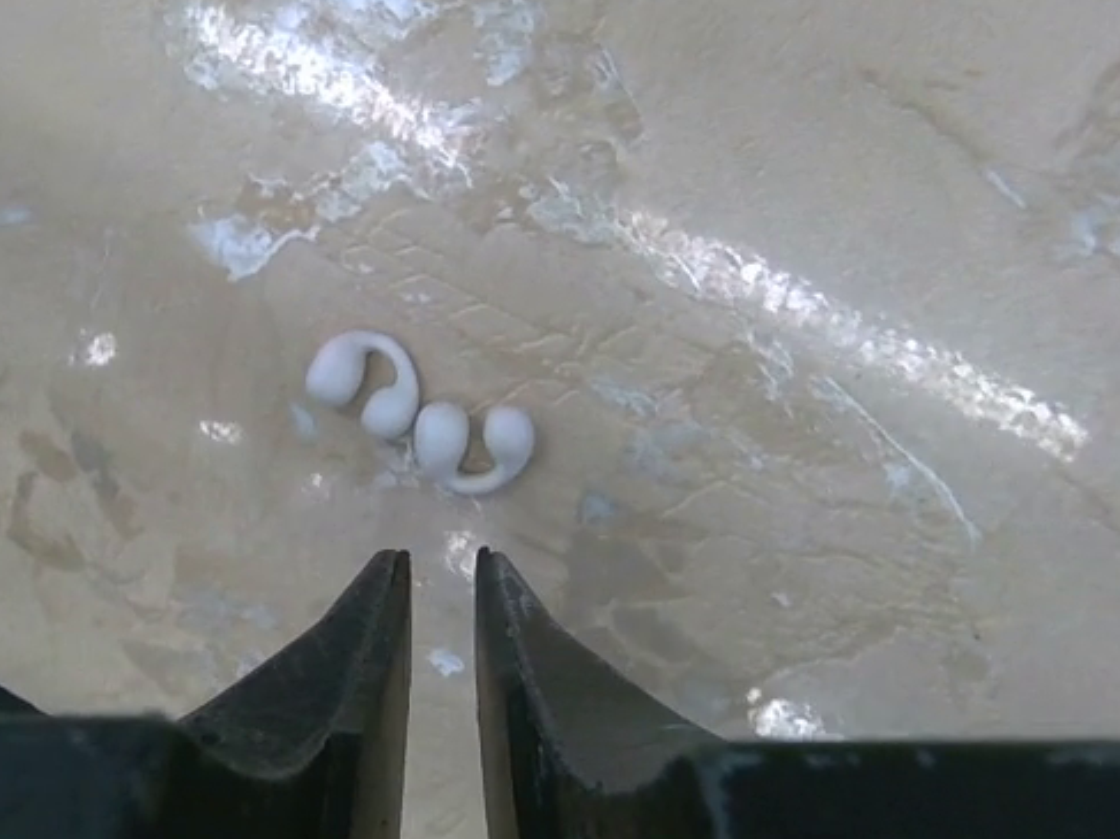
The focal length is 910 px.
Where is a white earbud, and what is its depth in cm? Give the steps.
Pixel: (334, 373)
Edge pixels: (318, 354), (417, 404)
Apparent span = √((417 - 318)² + (404 - 354)²) = 111 px
Actual span ≈ 2.6 cm
Depth = focal length · actual span / apparent span = 910 · 2.6 / 111 = 21.3 cm
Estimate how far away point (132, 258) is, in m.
0.234
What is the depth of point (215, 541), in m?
0.236
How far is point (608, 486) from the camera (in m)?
0.214
